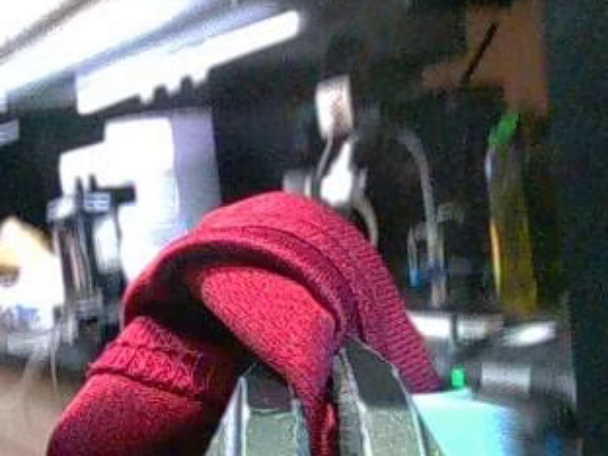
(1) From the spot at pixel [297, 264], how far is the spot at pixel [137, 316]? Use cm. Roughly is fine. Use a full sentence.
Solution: From the spot at pixel [297, 264] to the spot at pixel [137, 316] it is 3 cm.
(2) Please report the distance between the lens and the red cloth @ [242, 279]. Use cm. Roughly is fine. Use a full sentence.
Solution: Measured from the camera, the red cloth @ [242, 279] is 11 cm away.
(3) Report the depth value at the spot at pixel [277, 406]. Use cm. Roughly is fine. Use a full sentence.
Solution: Seen from the camera, the spot at pixel [277, 406] lies at a depth of 9 cm.
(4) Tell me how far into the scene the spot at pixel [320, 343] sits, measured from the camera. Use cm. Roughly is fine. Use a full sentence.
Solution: The scene depth at the spot at pixel [320, 343] is 10 cm.
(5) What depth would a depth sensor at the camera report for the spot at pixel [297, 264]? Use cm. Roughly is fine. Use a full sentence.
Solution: Measured from the camera, the spot at pixel [297, 264] is 11 cm away.
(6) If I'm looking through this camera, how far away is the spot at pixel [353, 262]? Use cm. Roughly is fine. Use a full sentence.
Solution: The camera sees the spot at pixel [353, 262] at a depth of 12 cm.
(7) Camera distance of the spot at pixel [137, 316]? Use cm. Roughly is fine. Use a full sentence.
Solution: The z-distance from the camera to the spot at pixel [137, 316] is 12 cm.
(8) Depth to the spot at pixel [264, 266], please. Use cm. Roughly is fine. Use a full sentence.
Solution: The distance from the camera to the spot at pixel [264, 266] is 11 cm.
